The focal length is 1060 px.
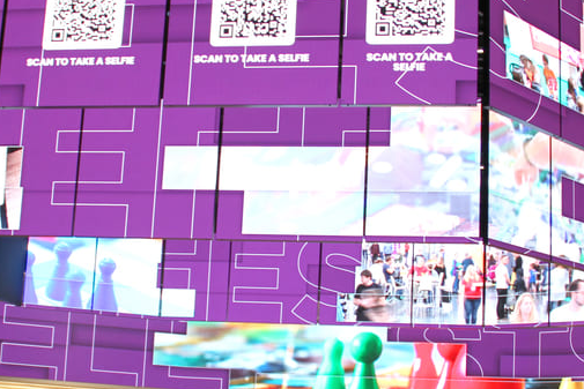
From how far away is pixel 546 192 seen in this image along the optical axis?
13.4 m

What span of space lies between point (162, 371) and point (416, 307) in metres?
6.56

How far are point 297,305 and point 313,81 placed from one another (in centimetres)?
1085

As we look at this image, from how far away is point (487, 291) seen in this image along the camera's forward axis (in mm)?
21543

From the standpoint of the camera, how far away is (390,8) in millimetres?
12275

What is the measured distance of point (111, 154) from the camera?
14394 millimetres

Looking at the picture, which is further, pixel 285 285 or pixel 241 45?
pixel 285 285

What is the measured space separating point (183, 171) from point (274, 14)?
2480mm

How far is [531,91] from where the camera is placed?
12199mm

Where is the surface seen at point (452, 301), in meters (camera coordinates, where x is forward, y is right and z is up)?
(21.02, 3.17, -2.13)

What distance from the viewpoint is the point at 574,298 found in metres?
22.2

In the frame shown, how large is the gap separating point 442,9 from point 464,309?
1003 cm

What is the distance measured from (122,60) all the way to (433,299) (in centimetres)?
1027

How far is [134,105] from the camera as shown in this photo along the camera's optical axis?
12.5 metres

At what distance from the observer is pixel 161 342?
80.0ft

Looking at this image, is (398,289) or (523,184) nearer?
(523,184)

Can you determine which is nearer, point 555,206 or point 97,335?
point 555,206

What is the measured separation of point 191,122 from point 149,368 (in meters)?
11.4

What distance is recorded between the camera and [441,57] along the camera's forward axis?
12002 mm

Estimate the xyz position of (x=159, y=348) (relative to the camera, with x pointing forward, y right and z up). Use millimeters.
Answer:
(24342, -3060, -3539)

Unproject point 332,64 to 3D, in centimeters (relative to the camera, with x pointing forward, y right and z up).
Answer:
(1217, 46, 148)
